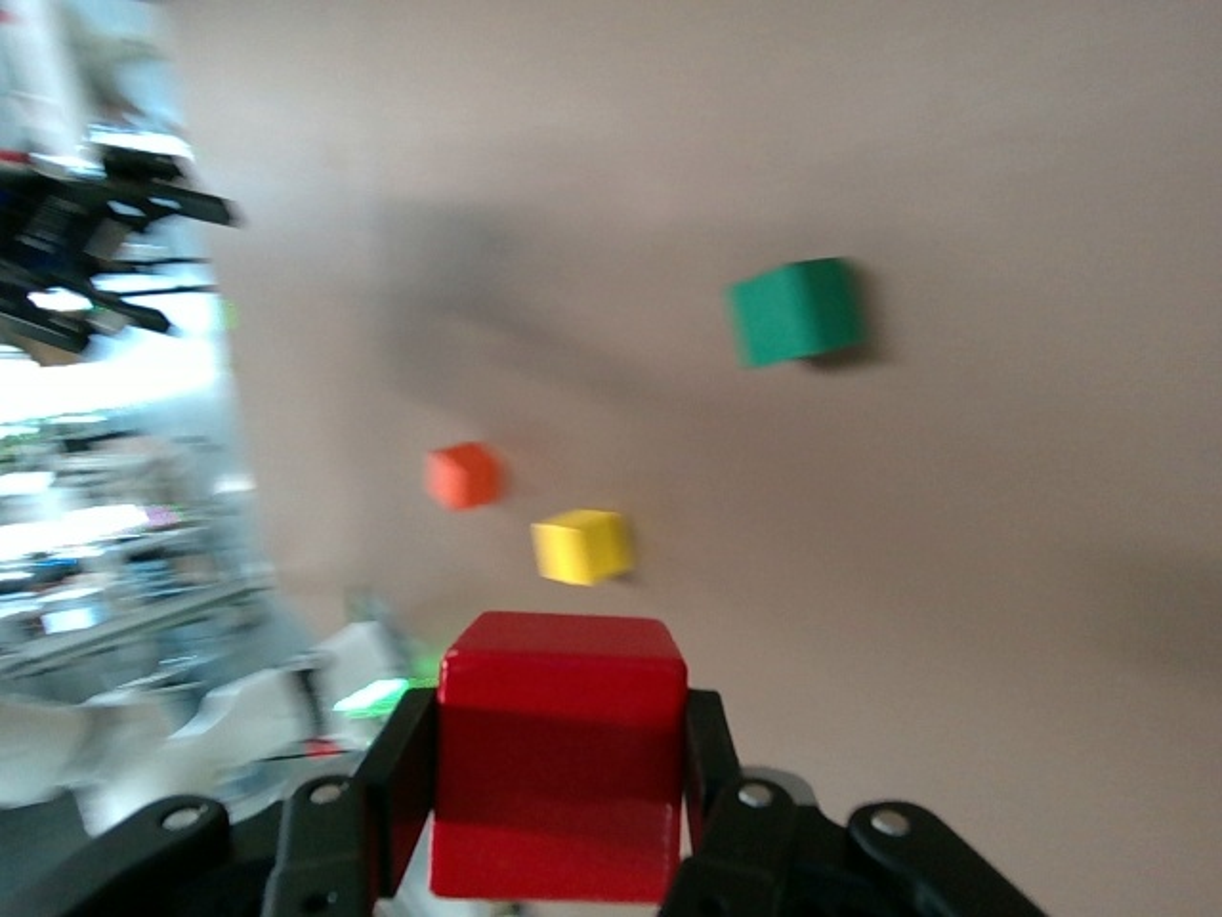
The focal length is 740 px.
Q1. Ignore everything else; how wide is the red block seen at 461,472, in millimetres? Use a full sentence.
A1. Side to side, the width of the red block seen at 461,472 is about 76 mm.

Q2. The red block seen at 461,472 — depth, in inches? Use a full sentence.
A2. The distance between the lens and the red block seen at 461,472 is 28.8 in.

